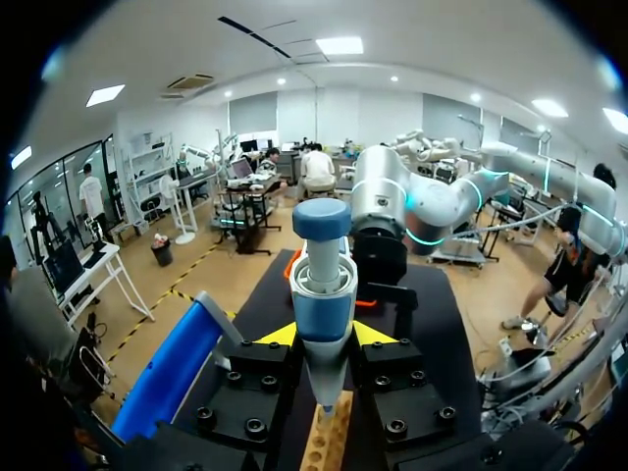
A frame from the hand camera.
farther item, the point at (467, 300) vs the point at (188, 357):
the point at (467, 300)
the point at (381, 88) depth (from camera):
3.8 metres
the point at (187, 295) depth (from camera):
1.6 metres
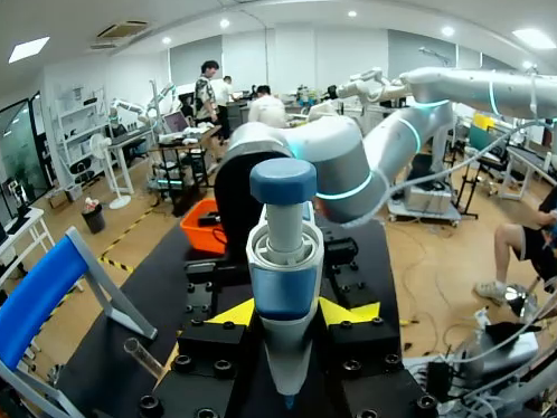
farther item, the point at (300, 31) vs the point at (210, 132):
the point at (300, 31)
the point at (149, 154) depth (from camera):
3.9 metres
the point at (359, 34) depth (from camera):
3.8 metres
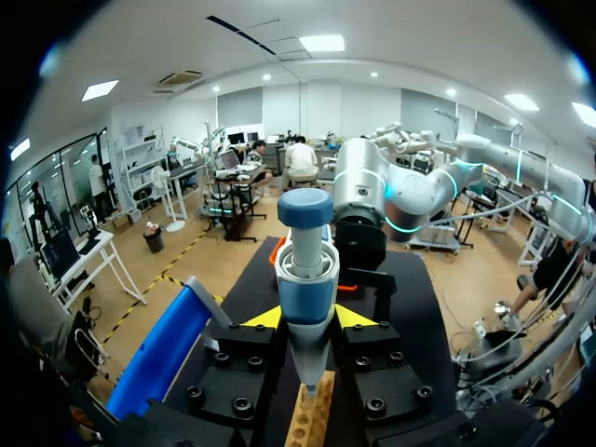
farther item, the point at (191, 379) vs the point at (440, 156):
the point at (440, 156)
the point at (250, 107) depth (from camera):
4.7 metres
the point at (465, 231) depth (from camera):
2.4 metres
